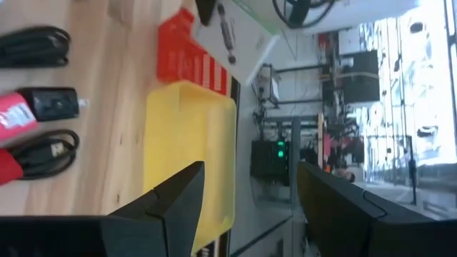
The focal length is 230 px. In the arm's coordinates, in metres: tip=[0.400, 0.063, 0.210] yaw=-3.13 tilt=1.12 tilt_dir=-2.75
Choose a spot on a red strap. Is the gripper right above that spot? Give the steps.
Red strap: at (11, 172)
Where the gripper would land: (34, 147)
Offset right in the image ≈ -0.018 m
Offset up in the image ≈ -0.019 m
Image right, in the arm's axes = (cos(yaw), sin(yaw)) = (cos(-3.13), sin(-3.13)) = (-1.000, -0.012)
Image up, in the arm's axes = (-sin(yaw), cos(yaw)) = (0.012, -1.000)
Move = offset right × image right + offset up × image up = -0.018 × (-1.000, -0.012) + (-0.019) × (0.012, -1.000) = (0.018, 0.019) m
New position = tip + move = (0.400, 0.063) + (0.018, 0.019) = (0.418, 0.082) m
Distance to move = √(0.018² + 0.019²) = 0.026 m
Lined up (within 0.02 m)? 0.026 ≥ 0.02, so no
